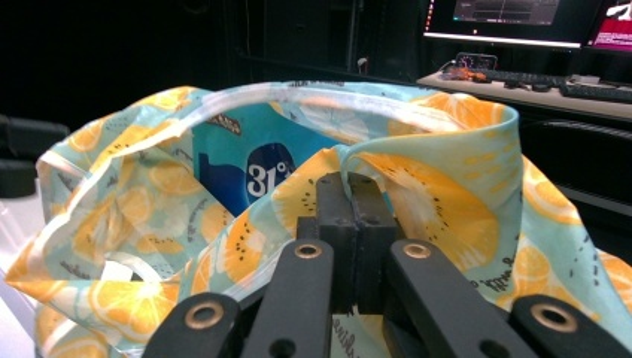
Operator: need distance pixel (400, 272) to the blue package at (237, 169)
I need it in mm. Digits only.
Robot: 174
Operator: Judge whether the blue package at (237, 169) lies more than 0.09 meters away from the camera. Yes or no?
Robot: Yes.
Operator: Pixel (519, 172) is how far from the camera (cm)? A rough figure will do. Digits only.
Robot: 9
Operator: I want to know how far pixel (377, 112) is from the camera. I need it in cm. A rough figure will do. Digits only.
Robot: 13
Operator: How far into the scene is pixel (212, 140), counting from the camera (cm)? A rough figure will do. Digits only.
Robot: 22
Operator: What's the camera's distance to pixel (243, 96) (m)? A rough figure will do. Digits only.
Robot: 0.18
